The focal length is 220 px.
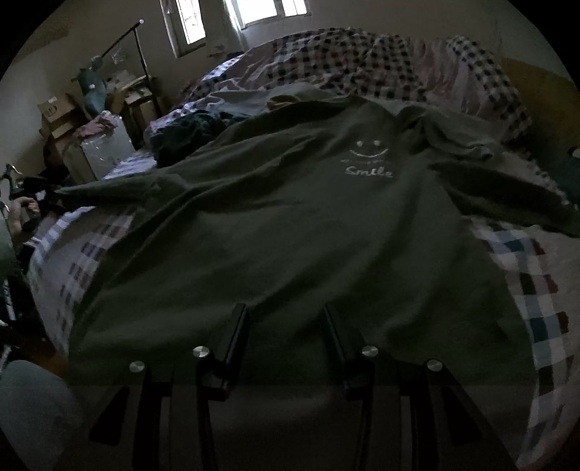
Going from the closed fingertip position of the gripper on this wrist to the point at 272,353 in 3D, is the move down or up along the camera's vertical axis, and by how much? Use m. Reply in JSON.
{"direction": "down", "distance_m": 0.024}

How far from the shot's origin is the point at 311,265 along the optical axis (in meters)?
0.155

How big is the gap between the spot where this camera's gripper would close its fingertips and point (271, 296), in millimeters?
19

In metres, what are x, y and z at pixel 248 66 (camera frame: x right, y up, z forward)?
(-0.154, 0.755, 0.666)

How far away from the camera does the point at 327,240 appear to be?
170 mm

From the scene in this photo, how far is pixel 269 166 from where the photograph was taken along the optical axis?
24.7 cm

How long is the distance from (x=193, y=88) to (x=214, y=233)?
1.092m

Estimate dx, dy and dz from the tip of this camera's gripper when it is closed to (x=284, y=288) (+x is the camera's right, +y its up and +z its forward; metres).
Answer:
(-0.003, 0.012, 0.017)

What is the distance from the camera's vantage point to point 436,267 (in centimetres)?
13.5

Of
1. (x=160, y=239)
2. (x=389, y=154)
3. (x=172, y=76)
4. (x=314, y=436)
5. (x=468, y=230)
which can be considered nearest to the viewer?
(x=314, y=436)

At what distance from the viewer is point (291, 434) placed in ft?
0.291

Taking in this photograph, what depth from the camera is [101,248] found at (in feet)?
0.886

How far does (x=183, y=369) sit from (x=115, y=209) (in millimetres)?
425

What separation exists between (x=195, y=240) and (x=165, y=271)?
0.042 m

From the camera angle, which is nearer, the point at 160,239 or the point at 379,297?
the point at 379,297

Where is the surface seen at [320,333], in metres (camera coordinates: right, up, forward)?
(0.020, -0.048, 0.123)

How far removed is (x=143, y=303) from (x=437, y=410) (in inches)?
8.33

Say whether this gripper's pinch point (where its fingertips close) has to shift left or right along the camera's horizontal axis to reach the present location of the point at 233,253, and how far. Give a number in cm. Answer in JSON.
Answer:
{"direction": "left", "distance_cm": 4.4}

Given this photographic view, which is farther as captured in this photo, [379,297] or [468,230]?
[468,230]

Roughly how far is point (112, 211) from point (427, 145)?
63.0cm

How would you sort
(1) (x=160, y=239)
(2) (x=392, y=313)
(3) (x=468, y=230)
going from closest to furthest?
(2) (x=392, y=313), (3) (x=468, y=230), (1) (x=160, y=239)

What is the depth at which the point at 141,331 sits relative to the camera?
140 millimetres

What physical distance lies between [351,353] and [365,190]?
17.4 centimetres

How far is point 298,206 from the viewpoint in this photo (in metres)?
0.206

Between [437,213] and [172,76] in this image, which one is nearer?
[437,213]

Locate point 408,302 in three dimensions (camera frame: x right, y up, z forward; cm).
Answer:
(7.7, -3.2, 12.3)

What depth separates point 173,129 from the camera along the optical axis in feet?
1.418
